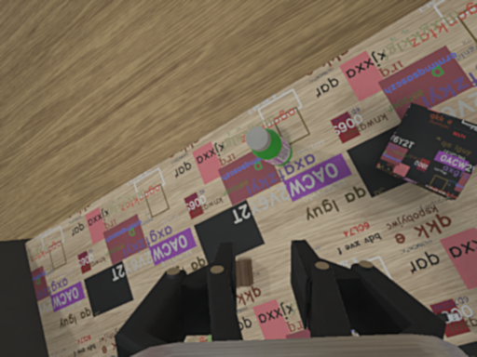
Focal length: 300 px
To line the gripper up with the plug in its own frame, it must move 19.9 cm down.
To reach the plug, the hand has to go right.
To line the gripper up with point <410, 93> in its own frame, it must move 7.0 cm up.
The lateral offset of point <265, 238> from the gripper fingertips is 3.6 cm to the right.
The approach-axis offset between the TCP and the block at <244, 272> is 29.4 cm.
The sideways correction needed to align the end effector with the box at <432, 151> is 23.9 cm to the right.
Along the tool axis, the plug sits beyond the tool tip by 19.3 cm.
